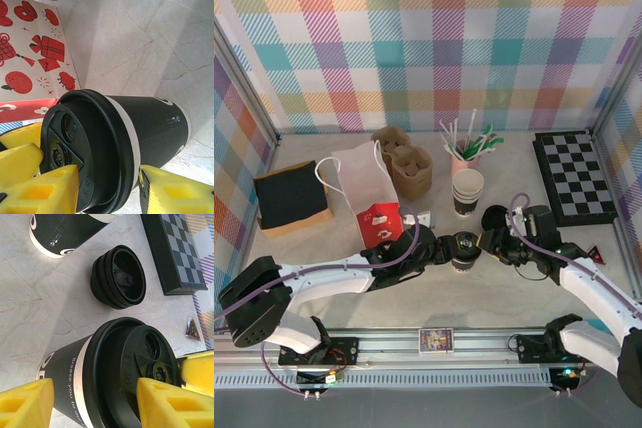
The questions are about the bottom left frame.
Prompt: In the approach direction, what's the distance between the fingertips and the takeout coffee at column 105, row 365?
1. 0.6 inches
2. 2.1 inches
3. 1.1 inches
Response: 1. 0.6 inches

